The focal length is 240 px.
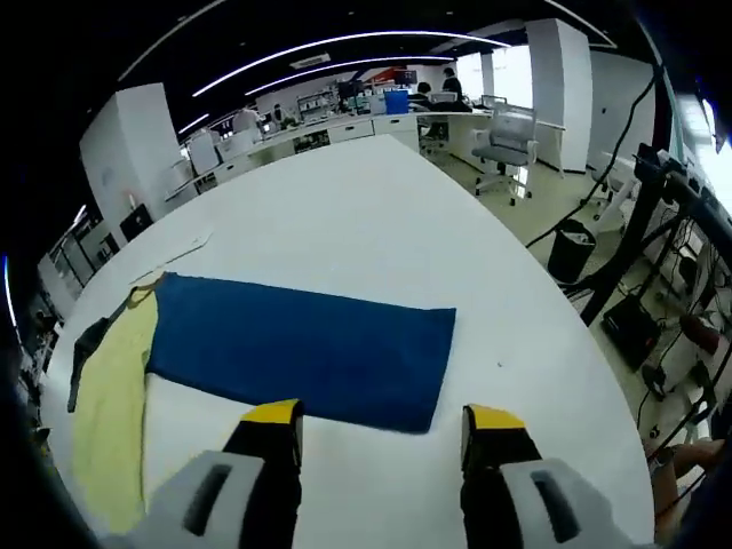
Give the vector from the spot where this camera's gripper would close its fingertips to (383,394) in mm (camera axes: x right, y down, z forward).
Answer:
(-7, 9, 19)

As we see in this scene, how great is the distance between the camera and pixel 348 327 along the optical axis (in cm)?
18.9

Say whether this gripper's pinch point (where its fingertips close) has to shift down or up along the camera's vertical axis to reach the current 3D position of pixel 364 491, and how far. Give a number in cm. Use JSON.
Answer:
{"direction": "down", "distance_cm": 5.9}

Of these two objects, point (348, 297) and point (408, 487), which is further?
point (348, 297)

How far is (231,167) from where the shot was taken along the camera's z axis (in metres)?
1.723

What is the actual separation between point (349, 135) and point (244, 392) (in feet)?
7.306

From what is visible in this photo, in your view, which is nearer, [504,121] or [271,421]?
[271,421]

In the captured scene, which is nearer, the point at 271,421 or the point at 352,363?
the point at 271,421

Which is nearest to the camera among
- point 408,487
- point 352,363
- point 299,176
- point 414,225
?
point 408,487

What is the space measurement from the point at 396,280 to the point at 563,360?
161 millimetres

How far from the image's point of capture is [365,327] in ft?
0.613

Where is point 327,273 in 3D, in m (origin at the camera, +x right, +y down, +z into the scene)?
(-0.052, -0.021, 0.246)

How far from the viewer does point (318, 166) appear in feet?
1.938

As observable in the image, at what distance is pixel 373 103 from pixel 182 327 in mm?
2866

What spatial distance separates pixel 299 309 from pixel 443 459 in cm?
16.8

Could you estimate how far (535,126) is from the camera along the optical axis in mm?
1486

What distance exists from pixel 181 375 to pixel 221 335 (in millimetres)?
65

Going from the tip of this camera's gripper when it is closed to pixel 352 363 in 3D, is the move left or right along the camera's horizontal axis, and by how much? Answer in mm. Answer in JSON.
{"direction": "left", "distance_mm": 29}

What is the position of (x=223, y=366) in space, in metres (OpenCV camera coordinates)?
(-0.137, 0.064, 0.176)

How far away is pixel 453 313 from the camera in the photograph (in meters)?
0.182

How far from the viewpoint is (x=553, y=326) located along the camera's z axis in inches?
6.22

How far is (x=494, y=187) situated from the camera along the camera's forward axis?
2071 millimetres

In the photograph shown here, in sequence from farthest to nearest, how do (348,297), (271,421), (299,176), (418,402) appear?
(299,176), (348,297), (418,402), (271,421)

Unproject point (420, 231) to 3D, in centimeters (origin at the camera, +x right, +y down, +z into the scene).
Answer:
(5.0, -7.4, 27.5)

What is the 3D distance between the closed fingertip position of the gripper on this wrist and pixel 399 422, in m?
0.024

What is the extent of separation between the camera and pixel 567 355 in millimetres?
138

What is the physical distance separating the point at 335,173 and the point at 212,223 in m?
0.320
